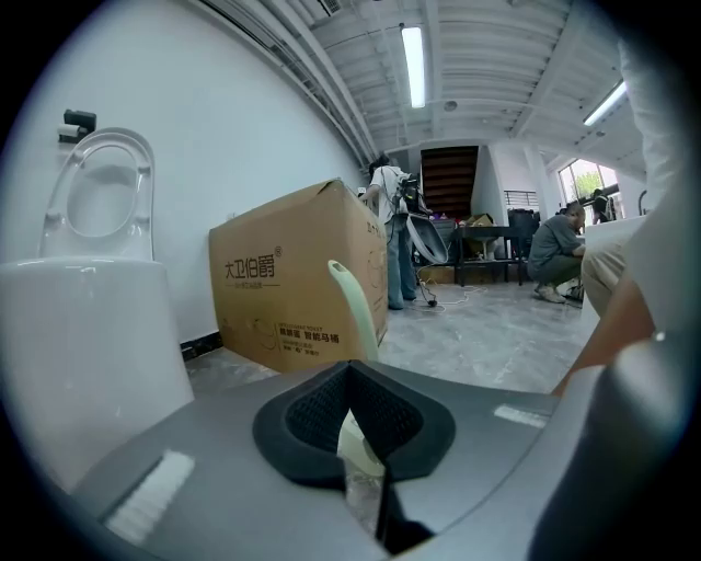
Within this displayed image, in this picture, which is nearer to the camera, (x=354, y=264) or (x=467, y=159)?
(x=354, y=264)

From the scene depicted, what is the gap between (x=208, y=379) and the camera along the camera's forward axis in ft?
1.58

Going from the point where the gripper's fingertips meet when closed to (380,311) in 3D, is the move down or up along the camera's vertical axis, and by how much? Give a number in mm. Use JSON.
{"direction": "down", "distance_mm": 81}

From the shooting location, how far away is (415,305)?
1.45 metres

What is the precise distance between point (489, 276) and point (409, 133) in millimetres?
2883

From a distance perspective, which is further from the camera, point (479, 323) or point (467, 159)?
point (467, 159)

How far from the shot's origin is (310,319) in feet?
1.61

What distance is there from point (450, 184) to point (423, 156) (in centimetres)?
95.9

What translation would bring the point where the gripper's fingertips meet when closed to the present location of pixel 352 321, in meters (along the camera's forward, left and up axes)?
(0.346, 0.002, -0.064)

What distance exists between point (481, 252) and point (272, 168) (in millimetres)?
3074

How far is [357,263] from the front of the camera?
475 millimetres

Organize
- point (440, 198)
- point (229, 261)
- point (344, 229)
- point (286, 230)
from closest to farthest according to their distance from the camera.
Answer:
point (344, 229), point (286, 230), point (229, 261), point (440, 198)

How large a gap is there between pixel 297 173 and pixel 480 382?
1.91 metres

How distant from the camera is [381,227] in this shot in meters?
0.76

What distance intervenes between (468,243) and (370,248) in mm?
2632

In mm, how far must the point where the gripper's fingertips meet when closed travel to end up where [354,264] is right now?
363

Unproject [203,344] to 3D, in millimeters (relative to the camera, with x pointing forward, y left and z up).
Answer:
(669, 773, -342)

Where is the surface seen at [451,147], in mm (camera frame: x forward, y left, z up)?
(2457, -2021, 2638)

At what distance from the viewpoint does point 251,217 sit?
1.799 ft

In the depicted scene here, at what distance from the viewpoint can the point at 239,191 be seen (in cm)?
86.2

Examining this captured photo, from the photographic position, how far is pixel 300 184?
1.45m

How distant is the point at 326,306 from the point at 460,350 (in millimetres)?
632

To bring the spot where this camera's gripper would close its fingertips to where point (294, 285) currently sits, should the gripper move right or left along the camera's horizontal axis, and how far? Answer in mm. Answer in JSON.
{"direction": "left", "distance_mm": 181}

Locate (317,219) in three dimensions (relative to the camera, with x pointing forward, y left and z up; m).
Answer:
(0.445, 0.092, 0.169)

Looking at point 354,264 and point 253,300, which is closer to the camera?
point 354,264

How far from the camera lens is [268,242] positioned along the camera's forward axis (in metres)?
0.52

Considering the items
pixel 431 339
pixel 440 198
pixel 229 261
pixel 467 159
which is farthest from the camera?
pixel 440 198
